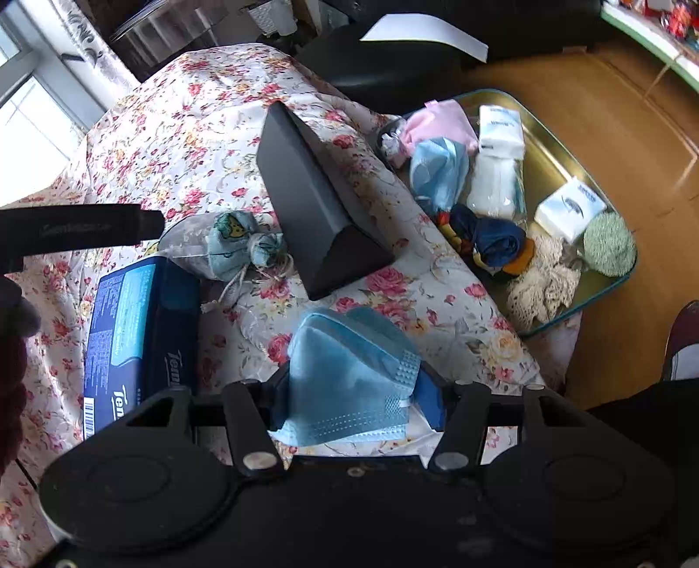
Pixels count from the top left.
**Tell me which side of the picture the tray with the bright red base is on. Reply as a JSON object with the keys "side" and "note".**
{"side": "right", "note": "The tray's base is gold-coloured, not bright red."}

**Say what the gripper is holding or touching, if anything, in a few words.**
A light blue face mask.

**Please tell me the depth of the tissue pack @ (131, 332) as seen from the camera. In inches, please. Round it.**
Approximately 7 in.

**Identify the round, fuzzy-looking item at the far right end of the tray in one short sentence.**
It is a pale green, rounded item with a fuzzy or knitted texture.

